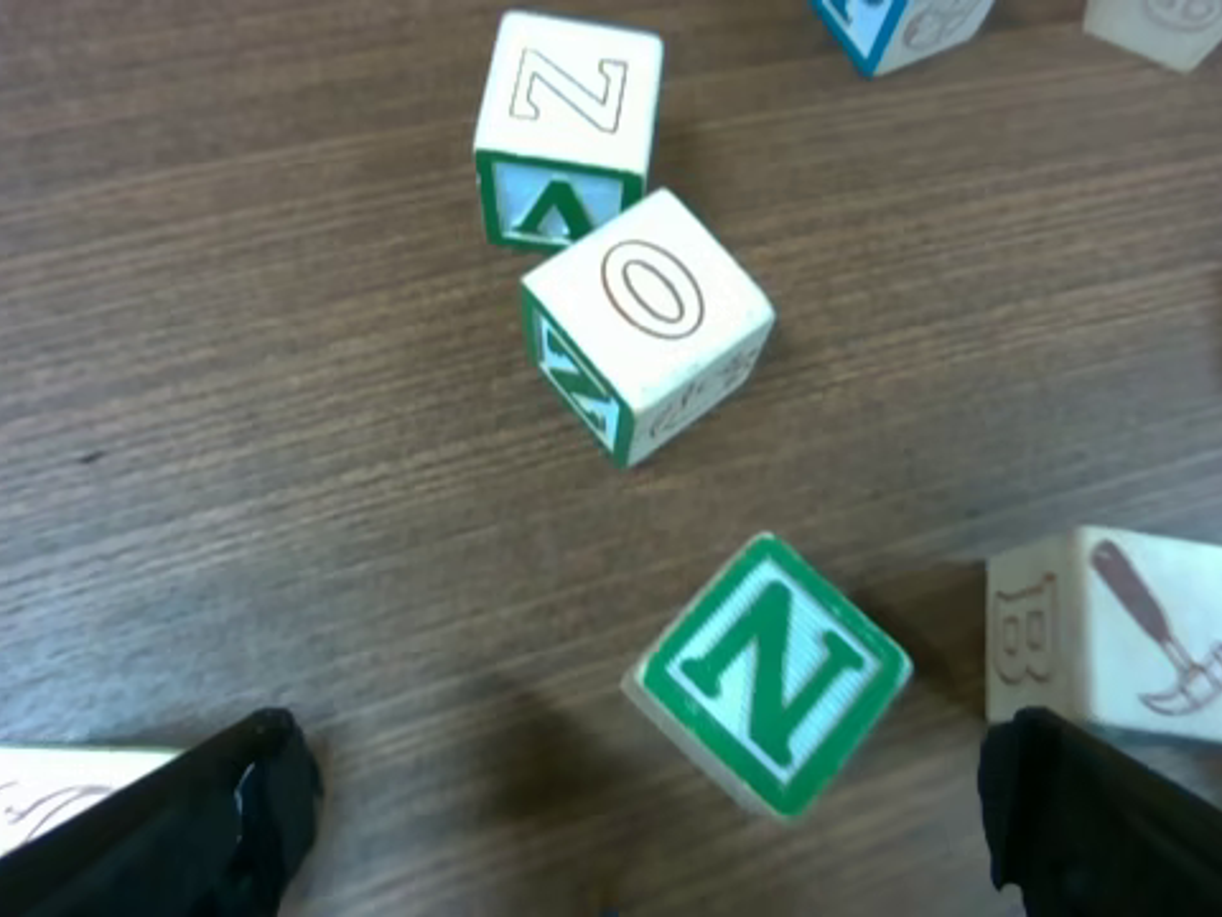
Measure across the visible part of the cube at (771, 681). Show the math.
Real size ≈ 3.0 cm
Edge pixels: (687, 605), (852, 753)
Size in the image = √((852 - 687)² + (753 - 605)²) = 222 px
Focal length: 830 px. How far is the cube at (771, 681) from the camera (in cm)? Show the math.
Depth = focal length · real size / size in the image = 830 · 3.0 / 222 = 11.2 cm
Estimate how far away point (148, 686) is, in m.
0.14
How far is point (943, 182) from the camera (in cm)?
18.4
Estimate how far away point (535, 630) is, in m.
0.14
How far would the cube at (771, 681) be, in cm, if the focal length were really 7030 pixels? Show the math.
Depth = focal length · real size / size in the image = 7030 · 3.0 / 222 = 95.0 cm
